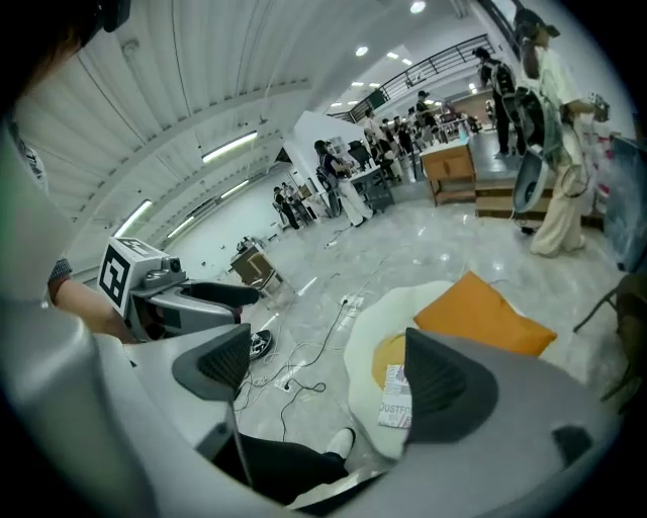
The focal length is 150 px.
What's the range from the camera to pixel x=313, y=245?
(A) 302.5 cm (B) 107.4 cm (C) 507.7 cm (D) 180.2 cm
(A) 302.5 cm
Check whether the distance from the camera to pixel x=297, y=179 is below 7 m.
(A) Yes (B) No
(A) Yes
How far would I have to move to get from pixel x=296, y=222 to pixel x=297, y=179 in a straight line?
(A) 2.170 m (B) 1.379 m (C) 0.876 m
(B) 1.379 m
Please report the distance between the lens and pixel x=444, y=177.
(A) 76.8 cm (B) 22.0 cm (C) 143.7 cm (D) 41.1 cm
(C) 143.7 cm
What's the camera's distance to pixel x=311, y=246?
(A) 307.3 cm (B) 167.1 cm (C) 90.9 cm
(A) 307.3 cm
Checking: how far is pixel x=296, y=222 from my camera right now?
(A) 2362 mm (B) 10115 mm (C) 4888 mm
(C) 4888 mm
